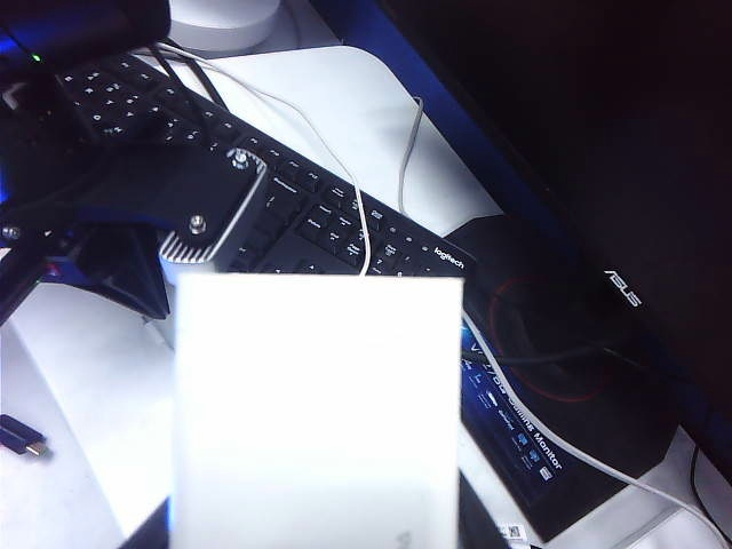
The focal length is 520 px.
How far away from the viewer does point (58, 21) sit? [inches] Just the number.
7.1
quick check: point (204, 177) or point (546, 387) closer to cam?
point (204, 177)
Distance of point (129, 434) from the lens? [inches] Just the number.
13.2
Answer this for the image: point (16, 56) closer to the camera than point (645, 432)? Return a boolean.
True
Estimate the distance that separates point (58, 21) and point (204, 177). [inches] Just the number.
3.3
